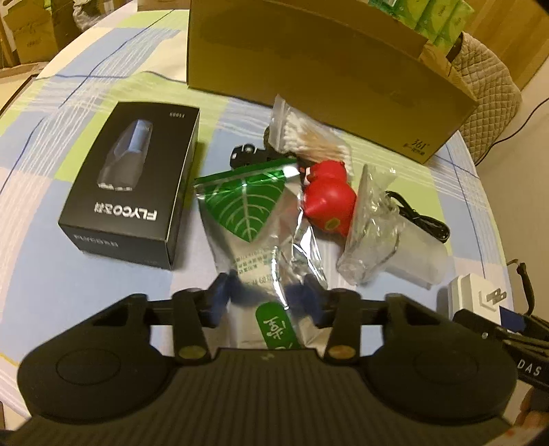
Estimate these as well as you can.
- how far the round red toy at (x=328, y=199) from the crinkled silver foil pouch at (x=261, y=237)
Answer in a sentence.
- The Euclidean distance from the round red toy at (x=328, y=199) to the crinkled silver foil pouch at (x=261, y=237) measures 6.5 cm.
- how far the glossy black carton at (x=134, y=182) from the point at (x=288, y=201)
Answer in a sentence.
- The Euclidean distance from the glossy black carton at (x=134, y=182) to the point at (x=288, y=201) measures 10.1 cm.
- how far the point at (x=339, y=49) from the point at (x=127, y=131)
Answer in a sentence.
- The Euclidean distance from the point at (x=339, y=49) to the point at (x=127, y=131) measures 20.3 cm.
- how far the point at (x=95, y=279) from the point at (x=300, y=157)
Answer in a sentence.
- The Euclidean distance from the point at (x=95, y=279) to the point at (x=300, y=157) measures 19.8 cm.
